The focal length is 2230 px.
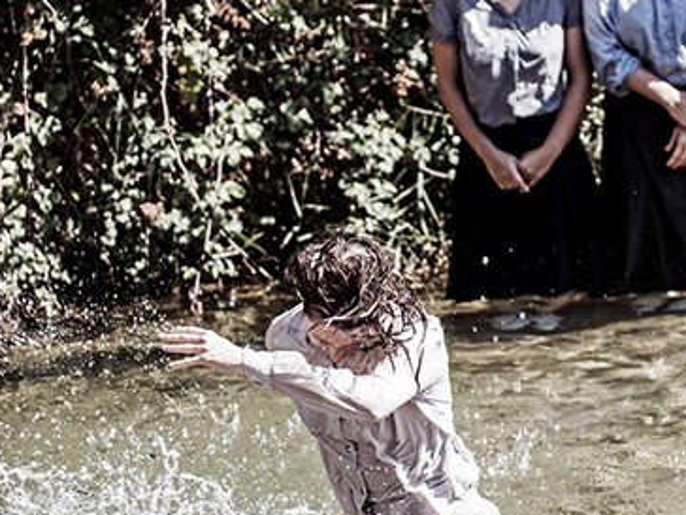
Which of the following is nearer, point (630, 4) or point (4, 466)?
point (4, 466)

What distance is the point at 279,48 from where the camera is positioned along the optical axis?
10632 millimetres

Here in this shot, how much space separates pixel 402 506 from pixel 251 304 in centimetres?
468

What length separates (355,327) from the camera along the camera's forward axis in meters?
5.57

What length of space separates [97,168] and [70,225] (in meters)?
0.32

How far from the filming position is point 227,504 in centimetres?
740

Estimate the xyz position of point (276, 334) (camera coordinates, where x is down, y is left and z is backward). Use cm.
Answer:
(20, 17, -581)

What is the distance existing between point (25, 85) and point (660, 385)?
3.23 m

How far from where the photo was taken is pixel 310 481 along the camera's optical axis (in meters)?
7.61

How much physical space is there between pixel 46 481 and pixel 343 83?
11.5ft

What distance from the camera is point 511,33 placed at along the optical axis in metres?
9.43

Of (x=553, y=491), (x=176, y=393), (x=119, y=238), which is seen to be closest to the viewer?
(x=553, y=491)

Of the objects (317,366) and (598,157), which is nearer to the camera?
(317,366)

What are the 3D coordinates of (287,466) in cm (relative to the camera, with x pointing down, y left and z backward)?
(73, 19, -779)

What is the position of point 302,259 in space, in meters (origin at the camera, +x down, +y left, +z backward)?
(0.00, 0.10, -5.61)

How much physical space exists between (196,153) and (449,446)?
4.44m

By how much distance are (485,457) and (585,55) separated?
2.50 metres

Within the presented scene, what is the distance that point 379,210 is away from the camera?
10.6 metres

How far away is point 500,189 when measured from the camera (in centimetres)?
971

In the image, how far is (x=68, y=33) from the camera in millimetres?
10046

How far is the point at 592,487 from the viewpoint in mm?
7291

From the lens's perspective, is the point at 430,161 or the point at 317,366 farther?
the point at 430,161

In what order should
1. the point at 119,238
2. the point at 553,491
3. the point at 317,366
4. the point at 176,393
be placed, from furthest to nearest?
1. the point at 119,238
2. the point at 176,393
3. the point at 553,491
4. the point at 317,366
